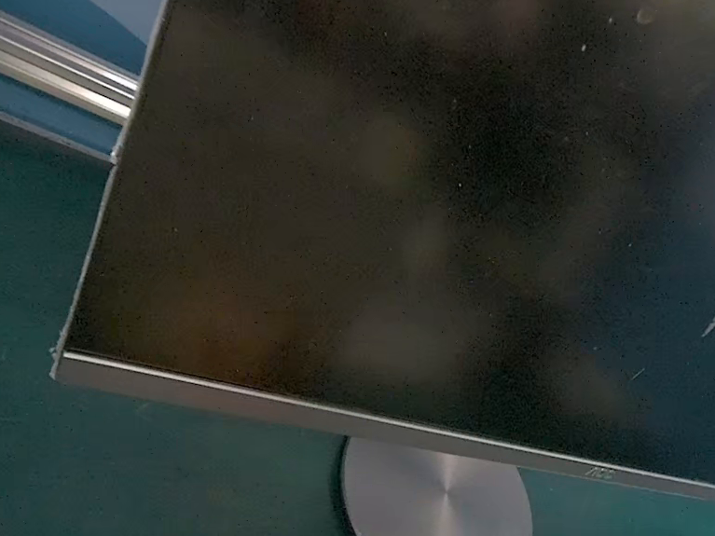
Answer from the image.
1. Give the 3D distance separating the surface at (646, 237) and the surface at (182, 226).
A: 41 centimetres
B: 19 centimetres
B
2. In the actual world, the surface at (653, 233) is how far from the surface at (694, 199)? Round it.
2 centimetres.
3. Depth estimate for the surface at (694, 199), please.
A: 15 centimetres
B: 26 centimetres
B
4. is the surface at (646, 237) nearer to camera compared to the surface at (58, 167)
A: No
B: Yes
B
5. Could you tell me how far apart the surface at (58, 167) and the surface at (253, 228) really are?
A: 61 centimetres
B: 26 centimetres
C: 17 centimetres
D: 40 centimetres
D
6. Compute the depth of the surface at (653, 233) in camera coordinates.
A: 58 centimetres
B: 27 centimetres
B
